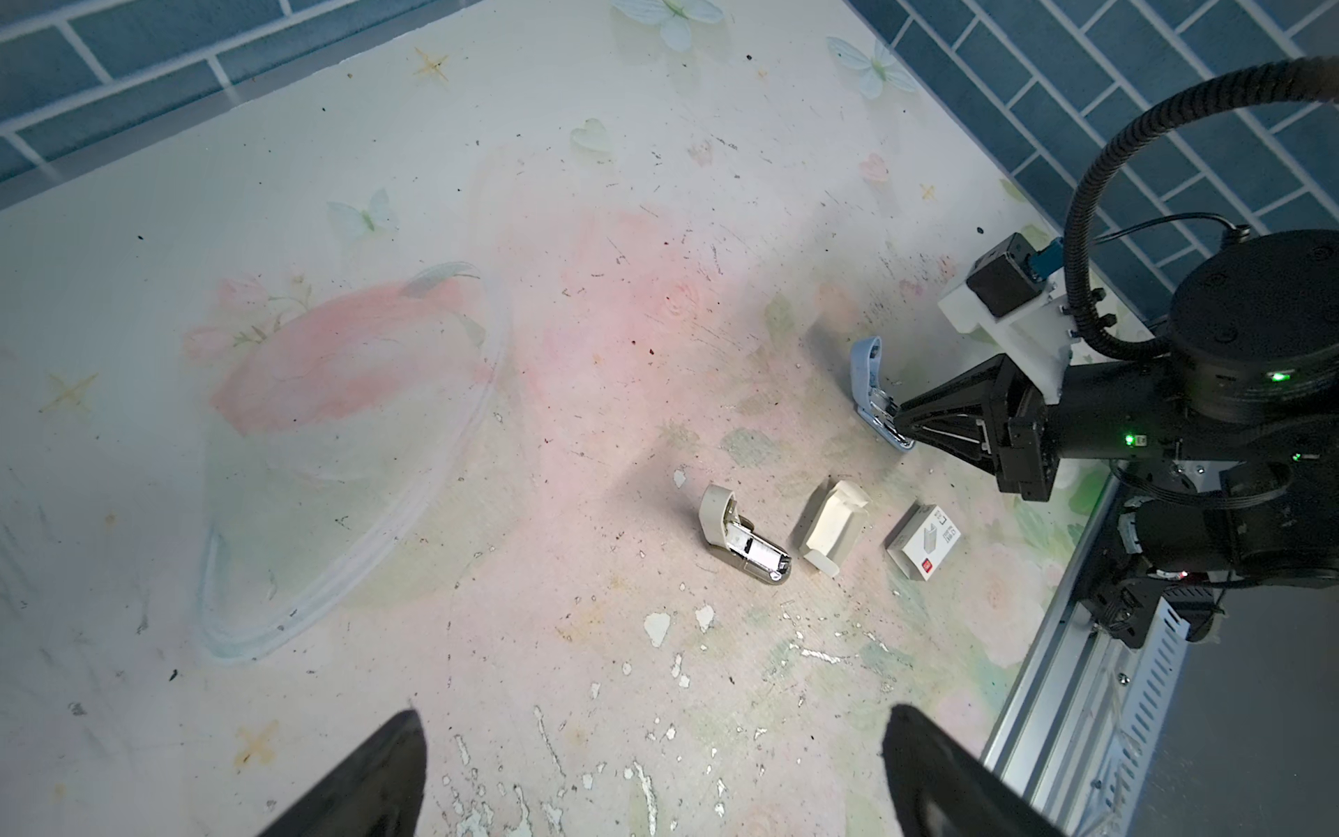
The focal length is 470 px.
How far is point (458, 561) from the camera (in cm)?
30.1
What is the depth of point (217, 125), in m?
0.332
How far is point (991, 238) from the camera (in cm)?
50.9
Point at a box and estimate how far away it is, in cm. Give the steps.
Pixel: (923, 545)
Endpoints: (902, 569), (947, 516)
Apparent size = sqrt((947 - 902)^2 + (569 - 516)^2) = 70 px
Physical size ≈ 5.8 cm
Distance = focal length * physical size / apparent size = 470 * 5.8 / 70 = 38.9 cm
